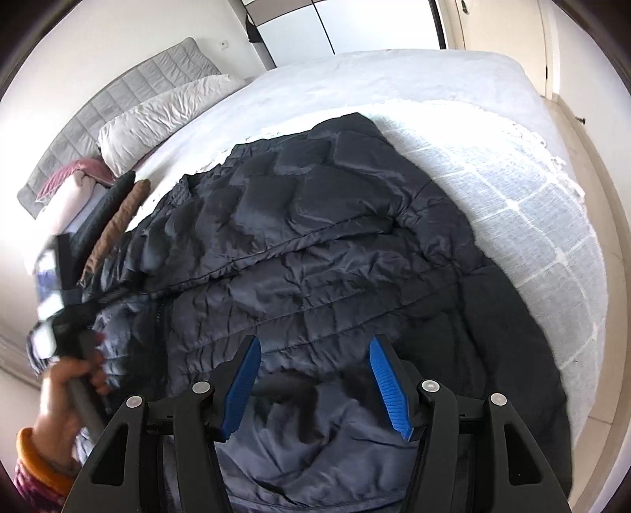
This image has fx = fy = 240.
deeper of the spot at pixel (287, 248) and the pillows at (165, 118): The pillows at (165, 118)
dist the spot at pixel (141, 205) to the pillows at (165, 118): 75.4cm
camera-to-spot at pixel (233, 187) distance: 25.2cm
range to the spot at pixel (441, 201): 17.6cm
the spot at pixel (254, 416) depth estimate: 12.3cm
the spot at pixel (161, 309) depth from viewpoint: 22.3cm
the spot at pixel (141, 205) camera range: 54.4cm
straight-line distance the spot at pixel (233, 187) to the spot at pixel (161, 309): 15.8cm
